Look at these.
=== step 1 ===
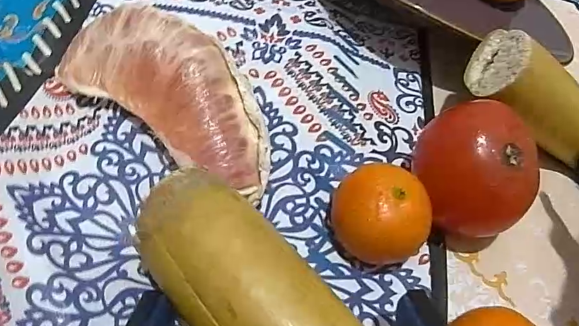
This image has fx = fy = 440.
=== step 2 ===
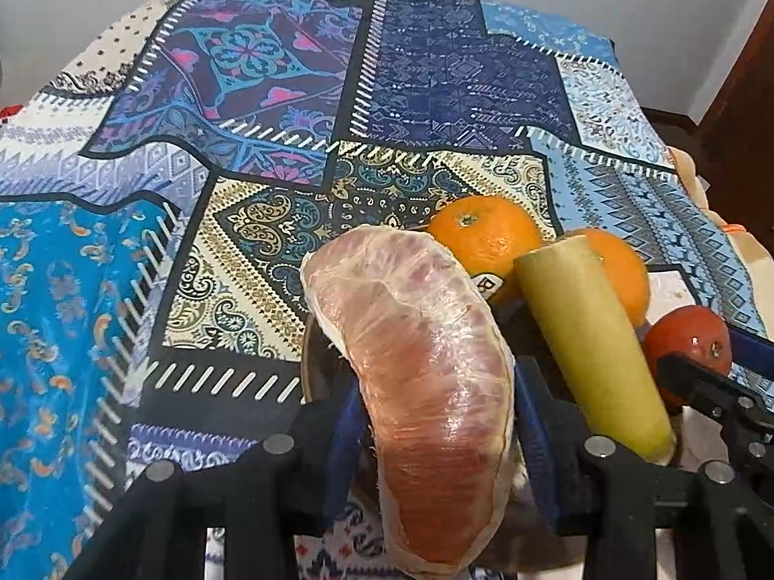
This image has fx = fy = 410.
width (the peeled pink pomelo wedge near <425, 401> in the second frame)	0.04 m
